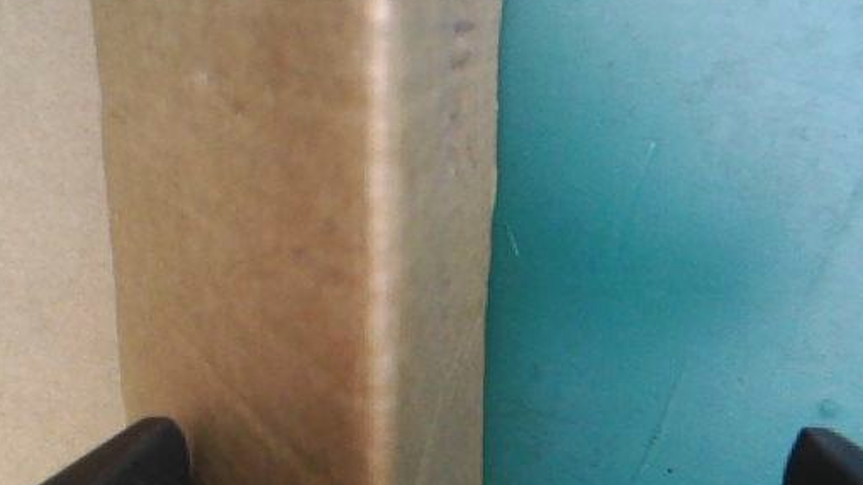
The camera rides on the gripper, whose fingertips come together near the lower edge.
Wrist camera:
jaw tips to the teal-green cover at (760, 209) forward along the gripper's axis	0.063 metres
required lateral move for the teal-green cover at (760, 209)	right
